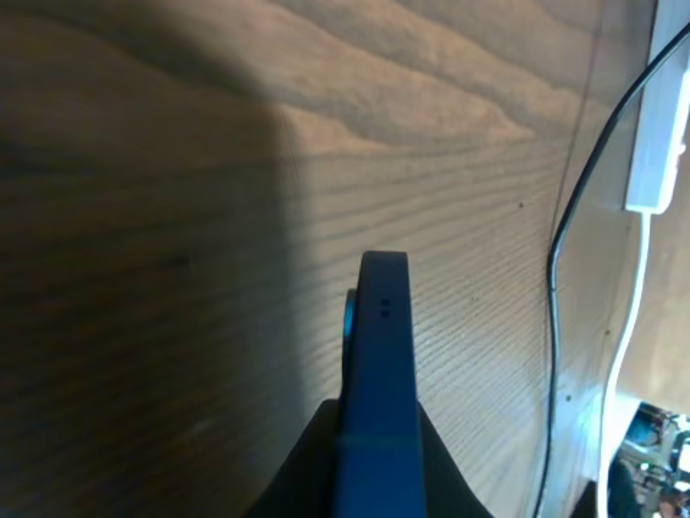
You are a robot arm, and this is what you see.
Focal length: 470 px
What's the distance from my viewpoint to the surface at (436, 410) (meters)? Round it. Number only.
0.18
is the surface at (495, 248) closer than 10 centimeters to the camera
No.
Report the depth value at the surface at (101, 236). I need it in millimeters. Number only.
76
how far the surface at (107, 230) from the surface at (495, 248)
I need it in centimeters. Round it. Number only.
15
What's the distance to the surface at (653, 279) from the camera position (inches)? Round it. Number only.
24
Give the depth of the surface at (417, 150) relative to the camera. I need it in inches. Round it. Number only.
5
